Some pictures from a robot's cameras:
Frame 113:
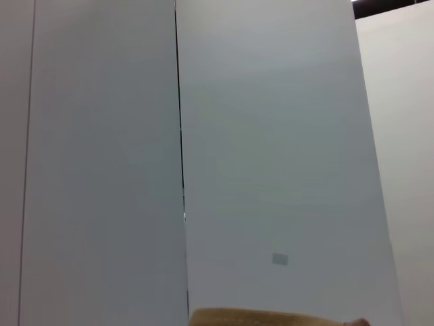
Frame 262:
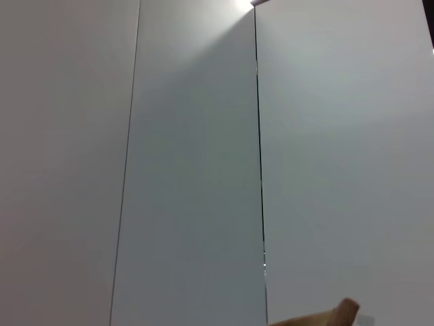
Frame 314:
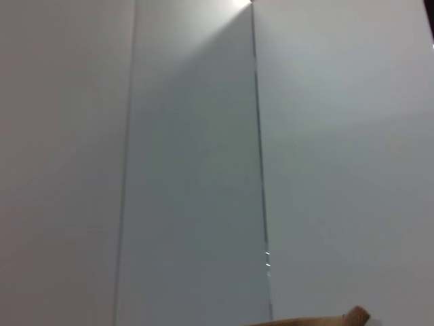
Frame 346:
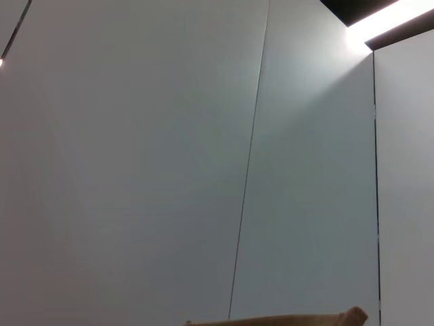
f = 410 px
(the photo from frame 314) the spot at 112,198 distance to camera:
22.9 in
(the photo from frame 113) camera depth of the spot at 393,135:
70.0 in
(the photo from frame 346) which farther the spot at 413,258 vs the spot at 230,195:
the spot at 413,258
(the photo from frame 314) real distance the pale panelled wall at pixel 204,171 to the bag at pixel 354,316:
14.9 in
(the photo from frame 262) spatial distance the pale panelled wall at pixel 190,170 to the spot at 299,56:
18.5 in
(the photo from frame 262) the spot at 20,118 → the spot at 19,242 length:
5.9 in
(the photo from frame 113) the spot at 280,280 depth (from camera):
30.7 in
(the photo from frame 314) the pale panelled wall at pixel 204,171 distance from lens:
30.9 in
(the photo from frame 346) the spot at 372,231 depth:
35.6 in
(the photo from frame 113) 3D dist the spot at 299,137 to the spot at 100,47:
16.3 in
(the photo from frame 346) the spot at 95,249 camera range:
18.6 in
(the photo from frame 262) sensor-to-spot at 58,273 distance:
19.7 in
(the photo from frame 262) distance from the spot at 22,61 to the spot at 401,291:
27.9 in
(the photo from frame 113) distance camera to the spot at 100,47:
28.6 in
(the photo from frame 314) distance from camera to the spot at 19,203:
18.5 in
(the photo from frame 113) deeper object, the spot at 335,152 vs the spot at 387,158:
the spot at 387,158
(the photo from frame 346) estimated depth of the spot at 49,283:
16.9 in
